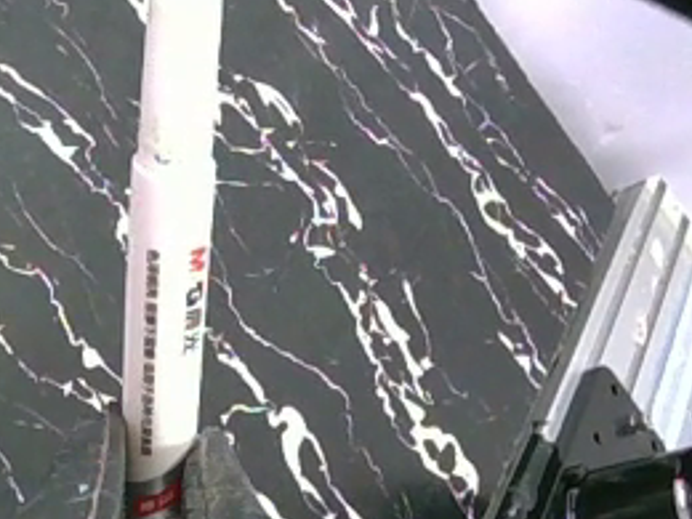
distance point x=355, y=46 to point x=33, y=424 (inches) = 11.1
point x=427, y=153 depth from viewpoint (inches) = 21.2
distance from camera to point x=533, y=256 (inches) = 22.7
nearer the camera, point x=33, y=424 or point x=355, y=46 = point x=33, y=424
